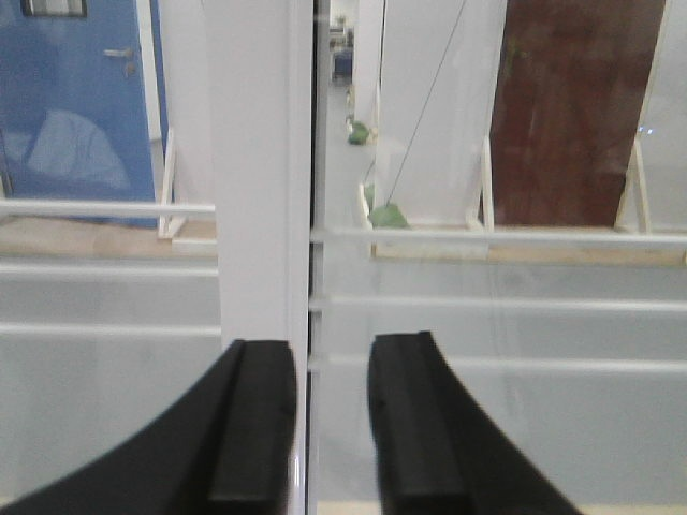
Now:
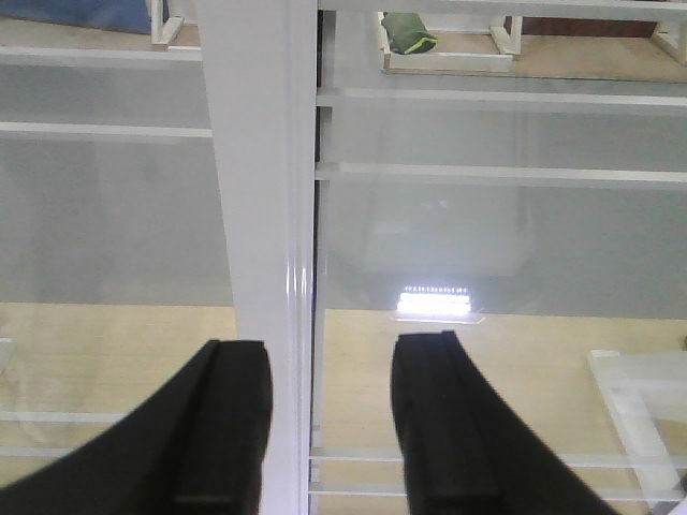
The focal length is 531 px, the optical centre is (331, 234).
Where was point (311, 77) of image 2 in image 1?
[305, 289]
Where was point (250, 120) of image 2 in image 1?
[254, 322]
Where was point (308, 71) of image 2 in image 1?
[303, 284]
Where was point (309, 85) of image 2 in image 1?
[304, 294]
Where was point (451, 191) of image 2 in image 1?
hidden
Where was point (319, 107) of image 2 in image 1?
[311, 311]
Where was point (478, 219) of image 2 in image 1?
hidden
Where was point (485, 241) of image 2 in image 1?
hidden
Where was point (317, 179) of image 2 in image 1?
[309, 371]
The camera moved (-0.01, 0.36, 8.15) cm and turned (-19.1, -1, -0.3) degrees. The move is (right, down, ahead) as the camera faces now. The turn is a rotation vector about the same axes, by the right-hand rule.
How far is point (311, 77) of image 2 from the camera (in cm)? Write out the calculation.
Same point in image 1: (305, 289)
Lens distortion: small
Corrected for the turn = (305, 289) rotated by (19.1, 1, 0.3) degrees = (314, 109)
Parallax in y = 109 − 77 = 32 px
Pixels from centre = 109 − 234 = -125 px
Depth = (focal length × move down − pixels from centre × move ahead) ÷ parallax = (531 × 0.36 − (-125) × 8.15) ÷ 32 = (191.16 − (-1018.75)) ÷ 32 = 1209.91 ÷ 32 = 37.8 cm
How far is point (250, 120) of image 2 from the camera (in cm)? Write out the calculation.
Same point in image 1: (254, 322)
Lens distortion: small
Corrected for the turn = (254, 322) rotated by (19.1, 1, 0.3) degrees = (263, 143)
Parallax in y = 143 − 120 = 23 px
Pixels from centre = 143 − 234 = -91 px
Depth = (focal length × move down − pixels from centre × move ahead) ÷ parallax = (531 × 0.36 − (-91) × 8.15) ÷ 23 = (191.16 − (-741.65)) ÷ 23 = 932.81 ÷ 23 = 40.6 cm
